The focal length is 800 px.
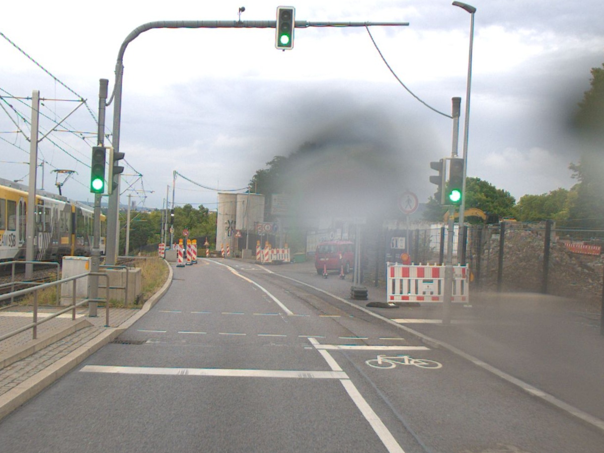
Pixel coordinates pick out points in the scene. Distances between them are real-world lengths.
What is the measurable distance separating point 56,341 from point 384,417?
5312 millimetres

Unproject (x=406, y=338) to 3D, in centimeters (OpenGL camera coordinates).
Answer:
(177, -183, -1380)

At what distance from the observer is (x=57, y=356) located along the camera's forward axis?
960cm

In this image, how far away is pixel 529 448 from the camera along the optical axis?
6.24m

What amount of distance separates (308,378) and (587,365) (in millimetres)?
3785

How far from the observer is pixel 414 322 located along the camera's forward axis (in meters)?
16.0

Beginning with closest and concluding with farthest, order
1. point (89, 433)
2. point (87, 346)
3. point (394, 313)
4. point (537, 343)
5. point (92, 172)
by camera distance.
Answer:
point (89, 433) < point (87, 346) < point (537, 343) < point (92, 172) < point (394, 313)

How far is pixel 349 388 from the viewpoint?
8732 mm

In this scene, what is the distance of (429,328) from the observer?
15.0 m

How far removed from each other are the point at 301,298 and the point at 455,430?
54.4ft

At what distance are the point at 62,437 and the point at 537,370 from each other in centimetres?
604

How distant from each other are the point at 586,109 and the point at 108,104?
228 ft

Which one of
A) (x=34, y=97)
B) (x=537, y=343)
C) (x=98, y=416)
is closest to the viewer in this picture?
(x=98, y=416)

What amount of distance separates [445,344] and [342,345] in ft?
5.16

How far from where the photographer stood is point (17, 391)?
24.1ft

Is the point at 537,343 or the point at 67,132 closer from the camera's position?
the point at 537,343

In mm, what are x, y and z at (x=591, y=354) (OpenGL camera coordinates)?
(4083, -1727, -11523)

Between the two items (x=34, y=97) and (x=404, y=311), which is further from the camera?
(x=34, y=97)

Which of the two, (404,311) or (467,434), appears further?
(404,311)

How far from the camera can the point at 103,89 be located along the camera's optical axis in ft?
51.3

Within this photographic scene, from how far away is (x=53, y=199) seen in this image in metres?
40.7

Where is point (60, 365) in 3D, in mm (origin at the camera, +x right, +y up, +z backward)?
(-2714, -1498, -8881)

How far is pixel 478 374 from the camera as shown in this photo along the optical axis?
9726mm
